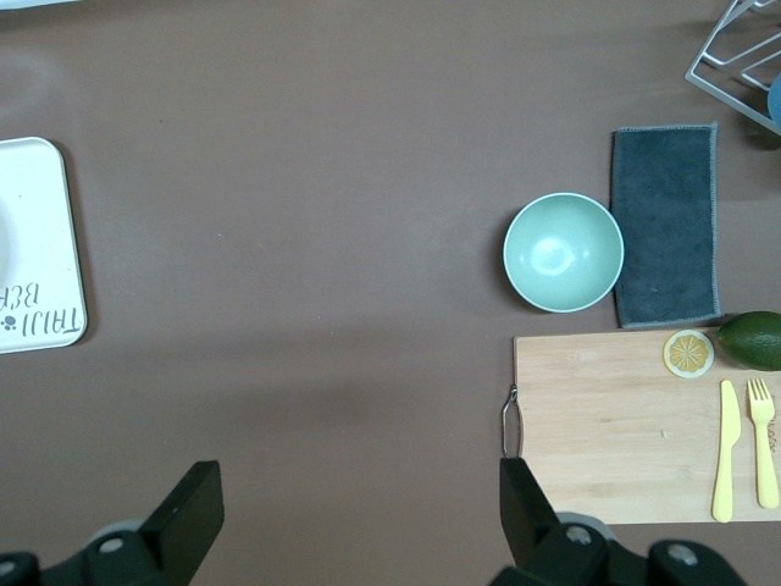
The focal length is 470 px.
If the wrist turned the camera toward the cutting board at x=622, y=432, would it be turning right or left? Right.
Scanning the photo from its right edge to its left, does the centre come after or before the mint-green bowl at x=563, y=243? After.
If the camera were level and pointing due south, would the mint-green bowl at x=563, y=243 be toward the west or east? West.
